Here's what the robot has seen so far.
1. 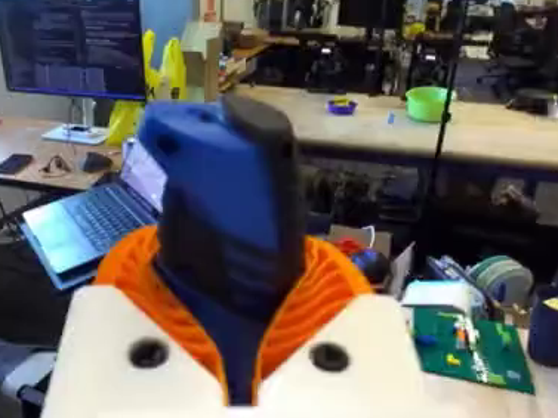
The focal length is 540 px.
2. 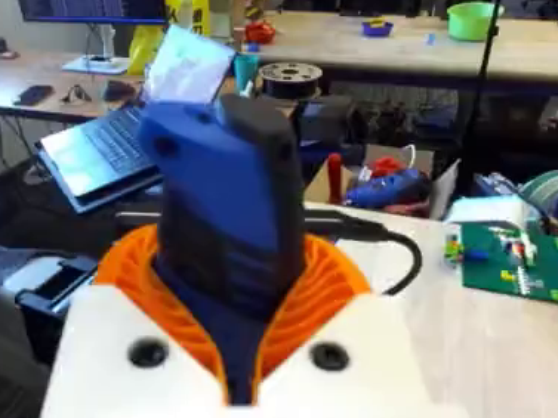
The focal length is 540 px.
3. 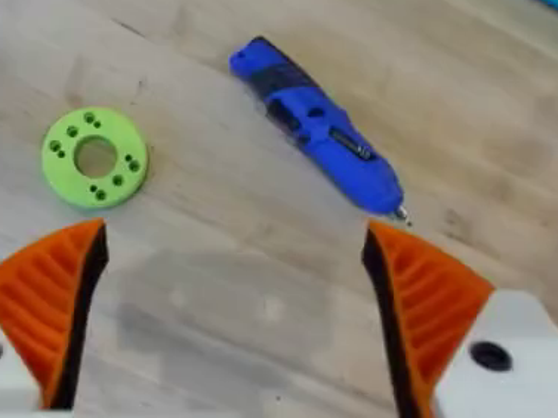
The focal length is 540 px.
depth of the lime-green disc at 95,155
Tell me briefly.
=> 0.48 m from the camera.
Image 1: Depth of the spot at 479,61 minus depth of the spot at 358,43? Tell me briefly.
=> The spot at 479,61 sits 1.58 m further back.
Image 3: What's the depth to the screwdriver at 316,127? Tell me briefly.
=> The screwdriver at 316,127 sits about 0.50 m away.
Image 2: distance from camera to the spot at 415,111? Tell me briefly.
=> It's roughly 3.37 m from the lens.
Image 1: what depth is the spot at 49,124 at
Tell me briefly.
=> I'd say 2.23 m.
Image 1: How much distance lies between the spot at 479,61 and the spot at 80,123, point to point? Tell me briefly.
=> Roughly 6.04 m in a straight line.
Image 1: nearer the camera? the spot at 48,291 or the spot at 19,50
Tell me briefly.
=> The spot at 19,50 is closer to the camera.
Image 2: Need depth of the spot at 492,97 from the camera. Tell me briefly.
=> Approximately 2.68 m.
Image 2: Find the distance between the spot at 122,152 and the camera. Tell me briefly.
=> 1.09 m or so.
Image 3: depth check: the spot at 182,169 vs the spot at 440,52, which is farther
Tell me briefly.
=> The farther one is the spot at 440,52.
